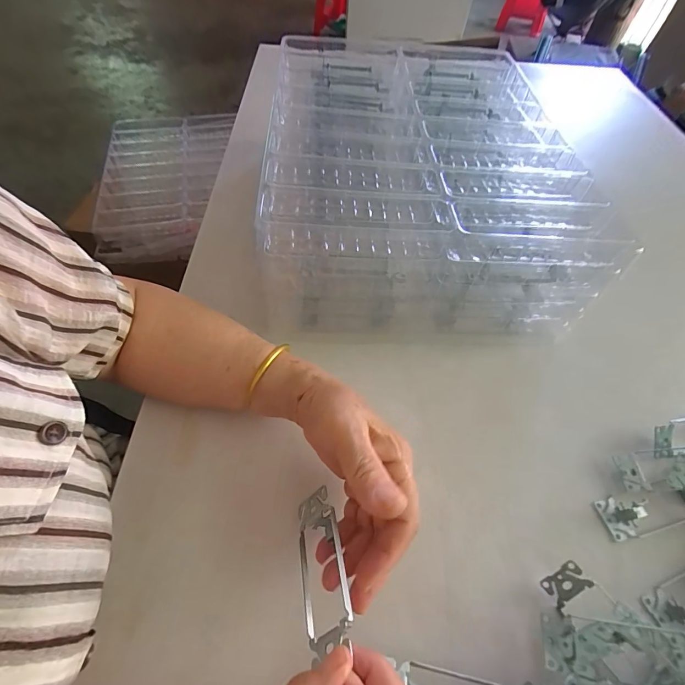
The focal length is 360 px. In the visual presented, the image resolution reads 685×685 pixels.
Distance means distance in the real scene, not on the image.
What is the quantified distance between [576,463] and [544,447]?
30 mm

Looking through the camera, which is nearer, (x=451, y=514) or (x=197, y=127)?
(x=451, y=514)

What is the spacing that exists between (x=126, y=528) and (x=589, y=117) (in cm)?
116.7

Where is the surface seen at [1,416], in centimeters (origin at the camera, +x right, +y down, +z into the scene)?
(-16.7, 3.6, 17.7)

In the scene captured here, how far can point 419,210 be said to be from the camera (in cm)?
36.2

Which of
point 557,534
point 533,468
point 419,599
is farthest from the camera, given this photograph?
point 533,468

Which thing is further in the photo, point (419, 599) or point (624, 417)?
point (624, 417)

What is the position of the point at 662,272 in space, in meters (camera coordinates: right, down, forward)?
(0.454, -0.099, 0.510)

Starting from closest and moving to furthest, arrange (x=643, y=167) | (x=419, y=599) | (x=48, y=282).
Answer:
(x=48, y=282) → (x=419, y=599) → (x=643, y=167)

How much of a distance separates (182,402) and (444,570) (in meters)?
0.273

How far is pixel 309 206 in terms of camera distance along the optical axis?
35.8 centimetres

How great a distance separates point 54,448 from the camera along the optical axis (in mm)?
194

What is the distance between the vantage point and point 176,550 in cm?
29.1

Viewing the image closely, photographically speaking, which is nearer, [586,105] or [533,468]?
[533,468]

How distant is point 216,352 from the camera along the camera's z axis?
315mm

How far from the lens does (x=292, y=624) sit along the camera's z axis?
0.267 meters

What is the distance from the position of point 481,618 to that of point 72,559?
27.9 centimetres

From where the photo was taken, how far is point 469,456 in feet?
1.148

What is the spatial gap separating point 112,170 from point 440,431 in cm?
88.3

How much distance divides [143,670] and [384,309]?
0.348 metres

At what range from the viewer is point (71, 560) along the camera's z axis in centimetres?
18.9

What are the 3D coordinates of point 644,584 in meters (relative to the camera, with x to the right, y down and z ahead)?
(0.245, 0.196, 0.292)

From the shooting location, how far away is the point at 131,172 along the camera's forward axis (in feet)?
2.720
